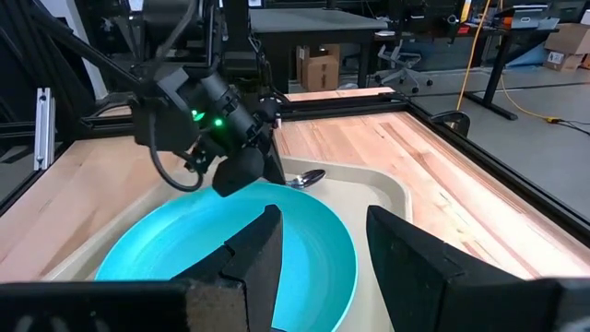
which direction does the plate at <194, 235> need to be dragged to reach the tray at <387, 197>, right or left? right
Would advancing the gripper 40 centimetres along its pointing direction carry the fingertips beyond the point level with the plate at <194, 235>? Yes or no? yes
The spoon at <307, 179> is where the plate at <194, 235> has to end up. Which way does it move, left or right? right
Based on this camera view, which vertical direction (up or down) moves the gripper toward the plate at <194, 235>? down
